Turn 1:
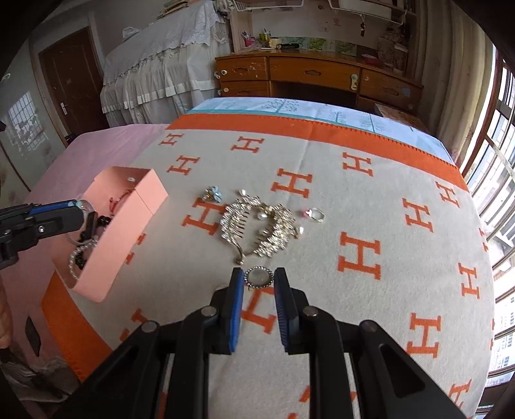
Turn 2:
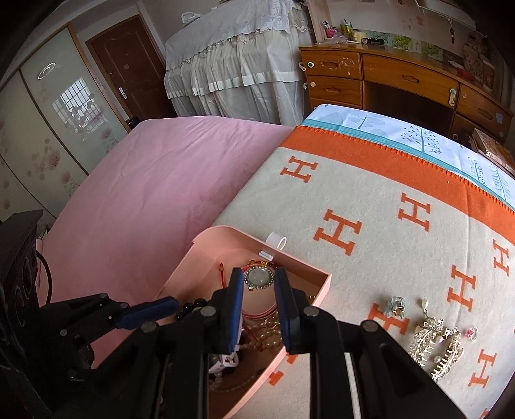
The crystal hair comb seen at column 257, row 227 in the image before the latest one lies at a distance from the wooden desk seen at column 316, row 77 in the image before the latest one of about 99.8 cm.
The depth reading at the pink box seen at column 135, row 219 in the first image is 20.2 cm.
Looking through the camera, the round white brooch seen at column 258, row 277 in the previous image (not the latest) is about 11.7 cm away.
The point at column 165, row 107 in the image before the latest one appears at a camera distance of 116.5 cm.
